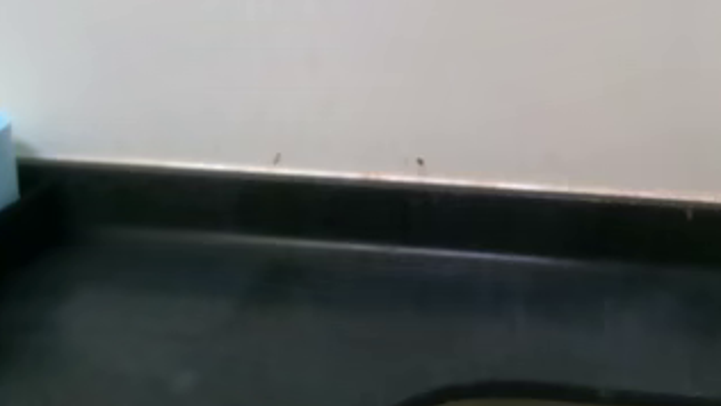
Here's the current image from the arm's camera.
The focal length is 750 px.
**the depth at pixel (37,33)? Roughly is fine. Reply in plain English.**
That's 56 cm.

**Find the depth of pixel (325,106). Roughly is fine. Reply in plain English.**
I'd say 53 cm.

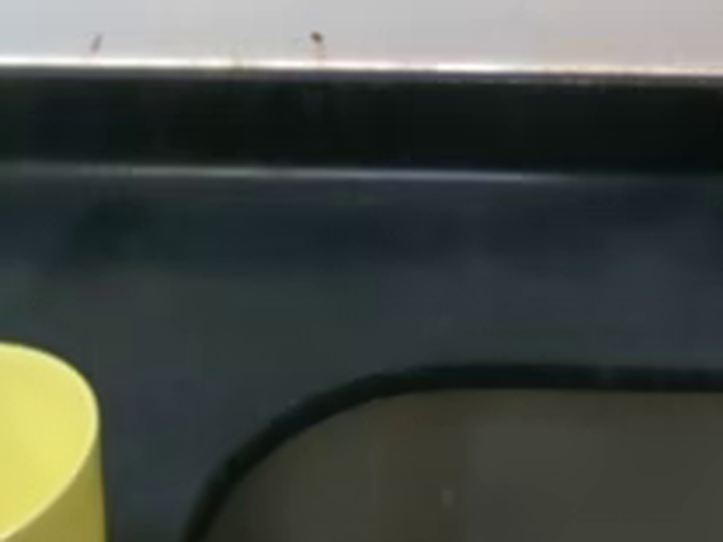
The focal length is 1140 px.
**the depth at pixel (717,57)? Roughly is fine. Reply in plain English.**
That's 50 cm.

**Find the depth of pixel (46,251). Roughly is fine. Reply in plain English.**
I'd say 48 cm.

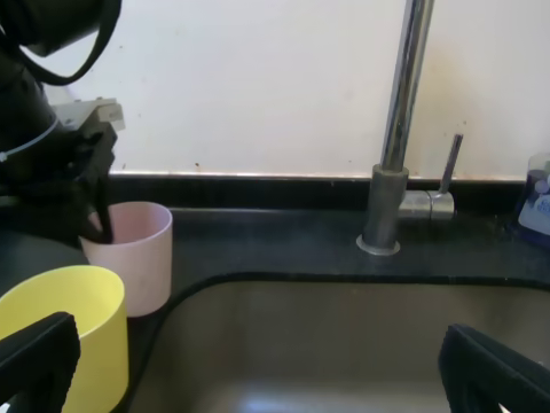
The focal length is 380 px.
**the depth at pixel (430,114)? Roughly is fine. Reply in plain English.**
That's 49 cm.

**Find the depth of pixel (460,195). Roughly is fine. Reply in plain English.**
I'd say 52 cm.

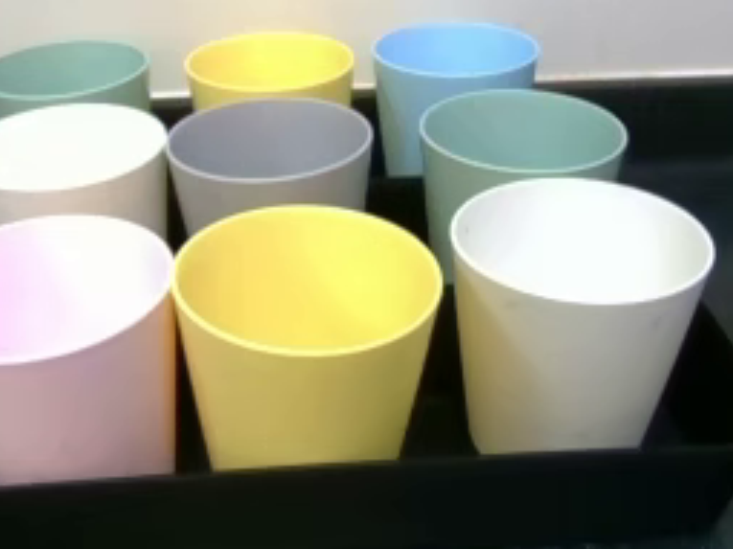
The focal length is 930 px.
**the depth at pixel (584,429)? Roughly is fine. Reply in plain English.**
That's 30 cm.

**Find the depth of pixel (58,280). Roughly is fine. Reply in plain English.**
I'd say 30 cm.

